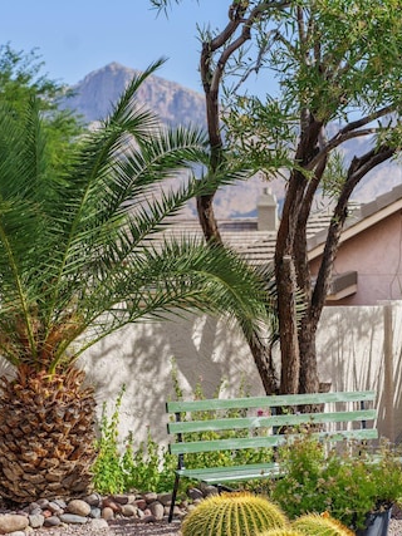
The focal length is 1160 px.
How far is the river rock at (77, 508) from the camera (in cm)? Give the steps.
Opposite edges: (66, 504), (91, 510)
True size ≈ 21.2 cm
Apparent size = √((91 − 66)² + (510 − 504)²) = 26 px
Distance from the camera = focal length × true size ÷ apparent size = 1160 × 21.2 ÷ 26 = 945.8 cm
